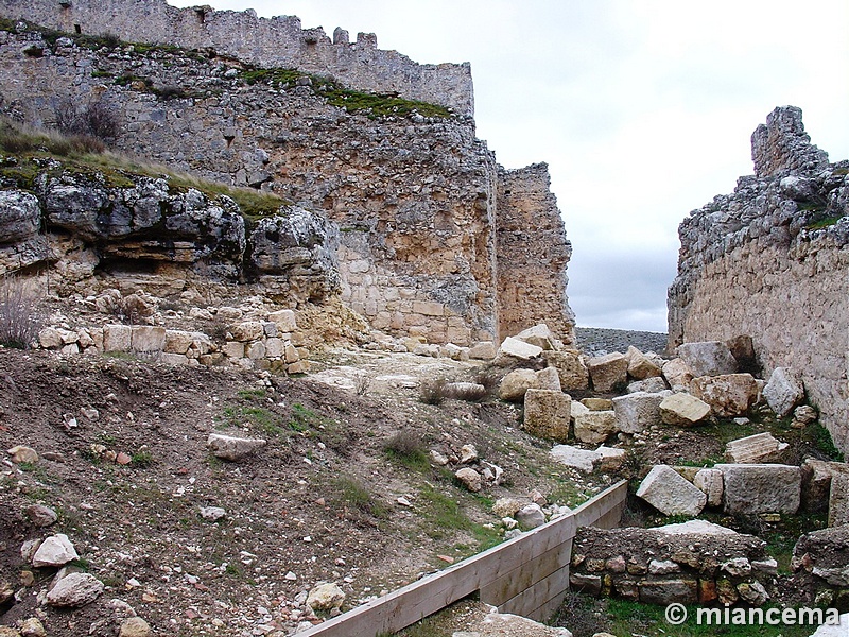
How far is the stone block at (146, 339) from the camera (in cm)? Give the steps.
Edge pixels: (130, 339), (165, 339)
Actual size ≈ 35.1 cm
Apparent size = 165 - 130 = 35 px
Focal length ≈ 650 px
Distance from the camera = focal length × actual size / apparent size = 650 × 35.1 / 35 = 651.9 cm
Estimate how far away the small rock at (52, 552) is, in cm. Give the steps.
Edge pixels: (32, 558), (78, 557)
Actual size ≈ 23.8 cm
Apparent size = √((78 - 32)² + (558 - 557)²) = 46 px
Distance from the camera = focal length × actual size / apparent size = 650 × 23.8 / 46 = 336.3 cm
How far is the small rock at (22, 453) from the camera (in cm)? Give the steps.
Edge pixels: (8, 454), (38, 455)
Actual size ≈ 18.6 cm
Apparent size = √((38 - 8)² + (455 - 454)²) = 30 px
Distance from the camera = focal length × actual size / apparent size = 650 × 18.6 / 30 = 403.0 cm
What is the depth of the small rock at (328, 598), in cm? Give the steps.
Edge pixels: (307, 596), (345, 596)
Actual size ≈ 22.2 cm
Apparent size = 345 - 307 = 38 px
Distance from the camera = focal length × actual size / apparent size = 650 × 22.2 / 38 = 379.7 cm
